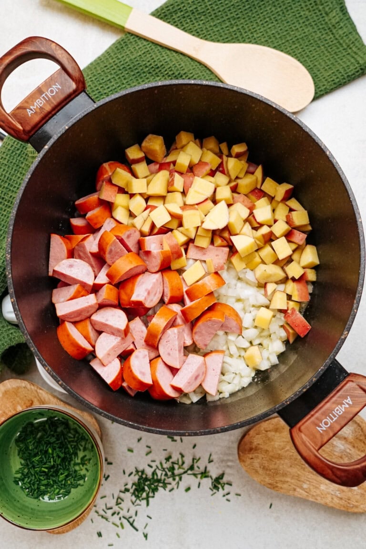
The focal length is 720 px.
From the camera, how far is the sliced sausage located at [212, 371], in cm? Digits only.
52.6
